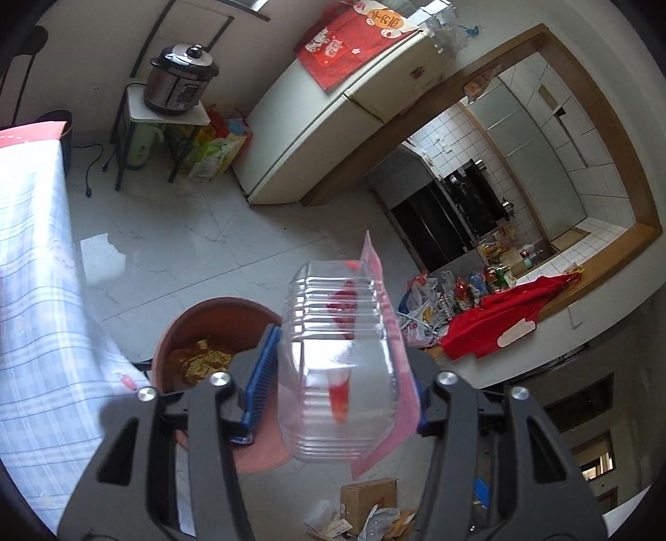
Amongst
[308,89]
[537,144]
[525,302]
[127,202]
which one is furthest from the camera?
[537,144]

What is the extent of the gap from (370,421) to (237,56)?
5.097 feet

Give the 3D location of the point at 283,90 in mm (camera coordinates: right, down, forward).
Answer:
(-268, -961, 1131)

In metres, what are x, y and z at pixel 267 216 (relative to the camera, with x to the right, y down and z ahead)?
(-0.411, -0.322, 1.560)

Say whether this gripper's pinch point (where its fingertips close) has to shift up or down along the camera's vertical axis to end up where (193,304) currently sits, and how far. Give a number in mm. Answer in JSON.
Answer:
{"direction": "down", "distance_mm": 121}

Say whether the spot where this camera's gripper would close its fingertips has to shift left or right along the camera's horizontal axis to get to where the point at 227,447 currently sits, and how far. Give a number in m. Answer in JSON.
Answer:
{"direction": "left", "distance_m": 0.027}

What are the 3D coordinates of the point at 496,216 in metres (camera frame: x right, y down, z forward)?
(2.050, -0.641, 2.699)

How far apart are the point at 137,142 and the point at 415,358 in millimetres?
1345

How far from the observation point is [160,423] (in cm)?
5.4

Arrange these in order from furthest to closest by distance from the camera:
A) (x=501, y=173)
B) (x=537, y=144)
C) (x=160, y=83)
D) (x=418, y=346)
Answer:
(x=501, y=173) > (x=537, y=144) > (x=418, y=346) > (x=160, y=83)

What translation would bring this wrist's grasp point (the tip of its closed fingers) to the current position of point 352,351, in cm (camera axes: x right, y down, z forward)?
(0.7, -0.4, -4.0)

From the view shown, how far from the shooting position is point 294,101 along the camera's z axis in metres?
1.12

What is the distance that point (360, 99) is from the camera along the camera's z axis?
1.03m

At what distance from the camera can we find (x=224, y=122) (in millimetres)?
1198

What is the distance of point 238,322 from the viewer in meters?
0.39

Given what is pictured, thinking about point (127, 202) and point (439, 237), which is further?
point (439, 237)

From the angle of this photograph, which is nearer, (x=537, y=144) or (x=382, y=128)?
(x=382, y=128)

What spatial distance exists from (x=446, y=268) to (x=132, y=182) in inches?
117.57

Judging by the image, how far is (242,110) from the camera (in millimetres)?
1364

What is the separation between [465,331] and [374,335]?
1656mm

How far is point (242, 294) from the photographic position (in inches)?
46.35

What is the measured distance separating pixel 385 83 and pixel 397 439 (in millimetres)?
1307

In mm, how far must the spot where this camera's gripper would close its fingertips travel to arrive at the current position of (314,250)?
1614

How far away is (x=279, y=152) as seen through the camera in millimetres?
1247

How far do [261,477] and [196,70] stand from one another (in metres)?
1.60

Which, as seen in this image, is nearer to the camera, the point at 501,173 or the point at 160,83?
the point at 160,83

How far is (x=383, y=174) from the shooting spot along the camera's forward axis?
2.86 meters
